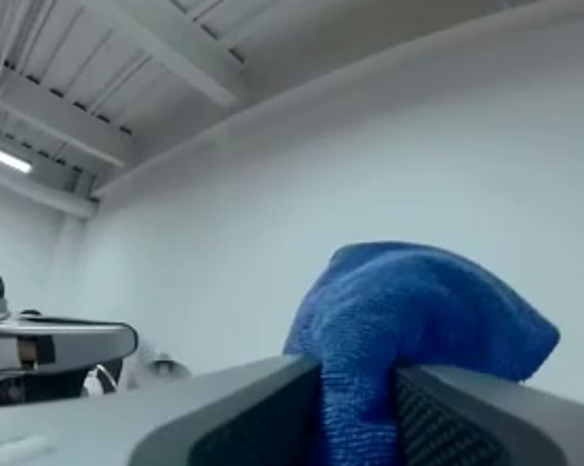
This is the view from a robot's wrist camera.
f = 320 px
3D dist the blue cloth located at (x=393, y=321) to the point at (x=363, y=382) = 0.9 inches
the point at (x=222, y=401) distance to camera = 2.9 inches
the blue cloth located at (x=393, y=321) distance from viewpoint = 4.0 inches
